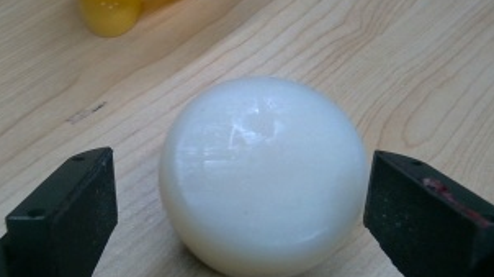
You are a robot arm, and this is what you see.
(1) For a 0.1 m opening, is the white ball narrow enough?
Solution: Yes.
